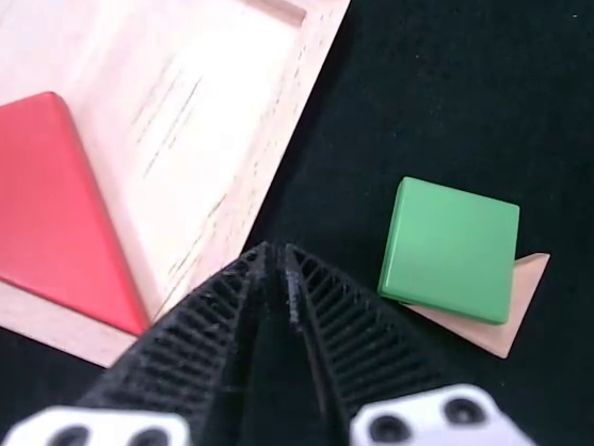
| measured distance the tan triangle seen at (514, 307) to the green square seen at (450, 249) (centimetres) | 2.9 |
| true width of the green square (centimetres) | 3.6 |
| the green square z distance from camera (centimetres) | 13.5 |
